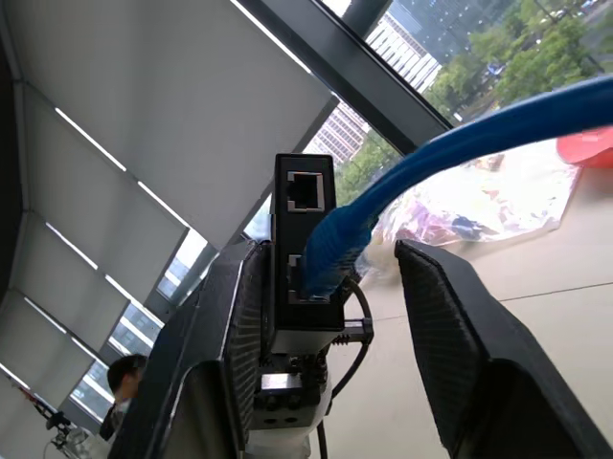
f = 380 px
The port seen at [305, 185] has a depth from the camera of 5 in.
